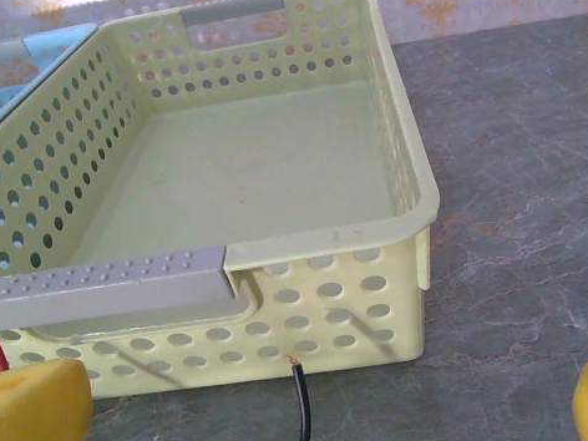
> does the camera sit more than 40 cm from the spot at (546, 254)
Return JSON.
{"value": false}
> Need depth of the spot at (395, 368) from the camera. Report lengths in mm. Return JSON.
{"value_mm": 198}
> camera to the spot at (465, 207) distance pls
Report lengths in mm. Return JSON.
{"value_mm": 260}
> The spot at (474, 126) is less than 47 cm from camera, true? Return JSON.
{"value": true}
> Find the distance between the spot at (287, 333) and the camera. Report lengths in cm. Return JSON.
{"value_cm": 18}
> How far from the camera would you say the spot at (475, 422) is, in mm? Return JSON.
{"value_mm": 174}
